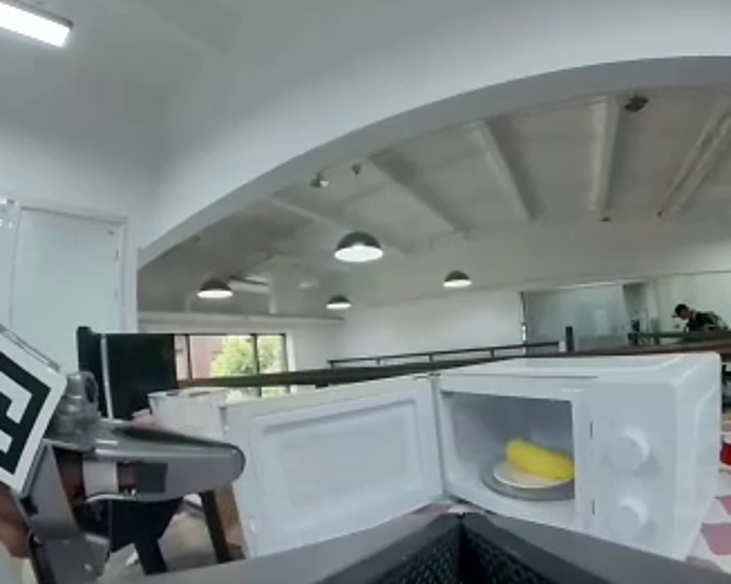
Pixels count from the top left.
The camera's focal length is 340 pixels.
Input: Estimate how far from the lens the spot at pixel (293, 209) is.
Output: 181.3 inches
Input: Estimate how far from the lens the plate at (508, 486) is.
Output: 17.7 inches
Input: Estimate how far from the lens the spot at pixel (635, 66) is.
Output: 39.1 inches
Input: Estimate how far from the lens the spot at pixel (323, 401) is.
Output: 20.1 inches
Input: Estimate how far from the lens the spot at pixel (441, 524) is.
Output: 3.4 inches
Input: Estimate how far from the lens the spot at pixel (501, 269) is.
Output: 215.3 inches
